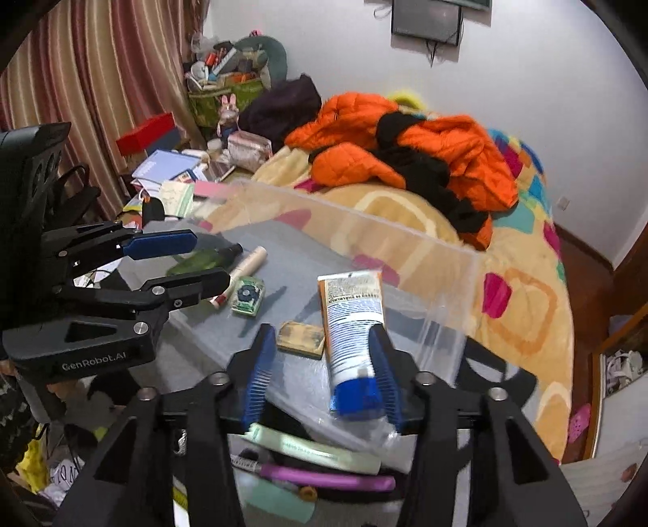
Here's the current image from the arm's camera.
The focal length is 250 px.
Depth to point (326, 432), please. about 0.16 metres
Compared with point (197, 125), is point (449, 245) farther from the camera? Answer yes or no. no
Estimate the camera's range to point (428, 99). about 1.21 metres
